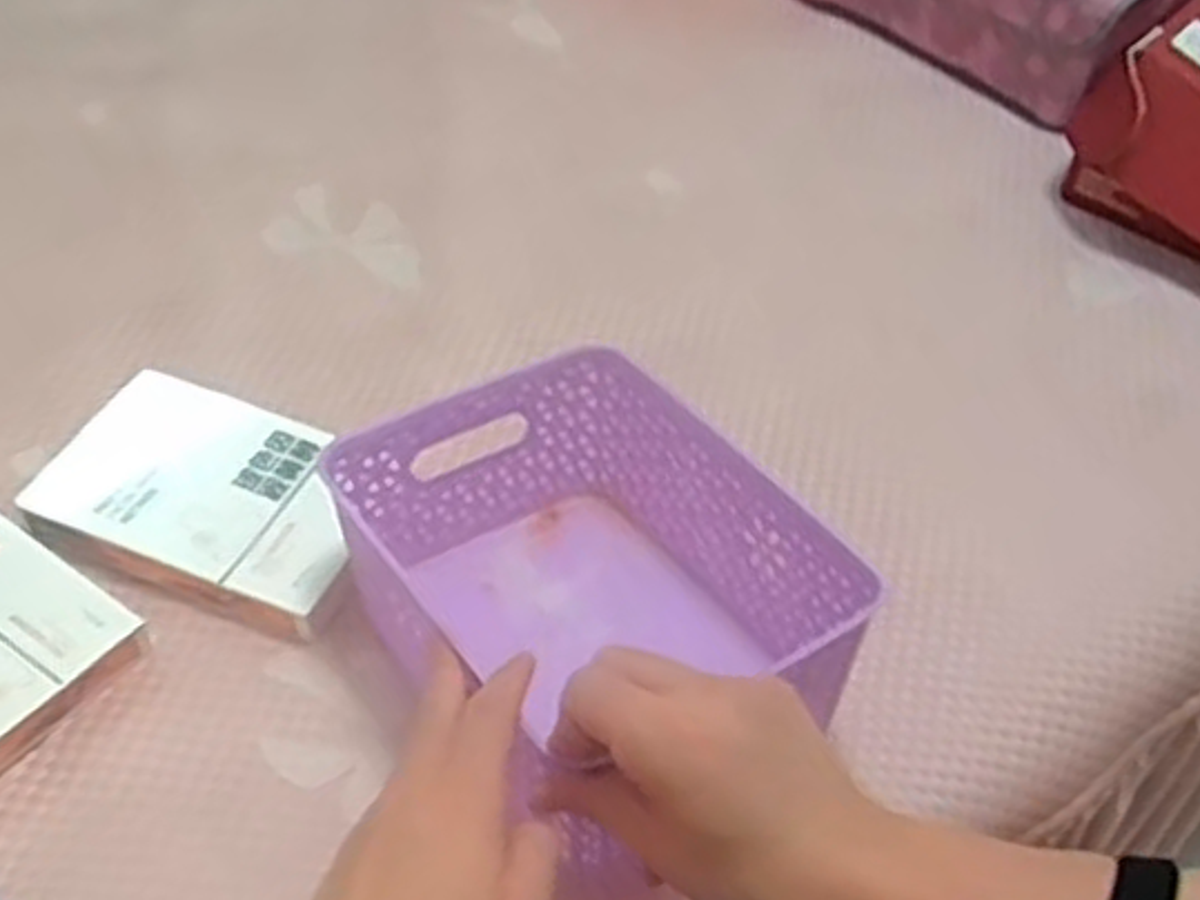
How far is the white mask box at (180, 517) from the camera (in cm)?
73.9
